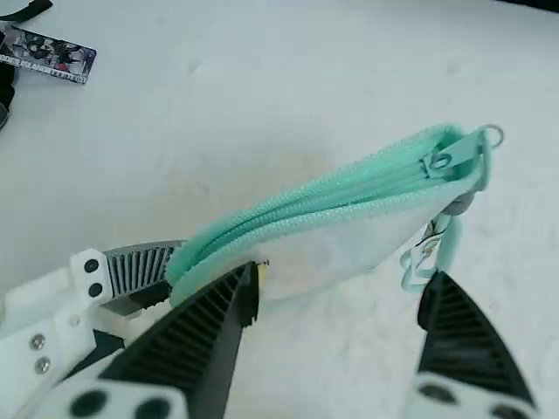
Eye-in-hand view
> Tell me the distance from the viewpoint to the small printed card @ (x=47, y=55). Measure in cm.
46.4 centimetres
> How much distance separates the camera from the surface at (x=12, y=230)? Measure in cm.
41.1 centimetres
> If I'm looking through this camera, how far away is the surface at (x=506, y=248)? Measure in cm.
32.5 centimetres
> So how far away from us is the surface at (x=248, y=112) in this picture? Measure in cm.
41.6 centimetres
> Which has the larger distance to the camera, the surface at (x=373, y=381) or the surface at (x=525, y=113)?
the surface at (x=525, y=113)
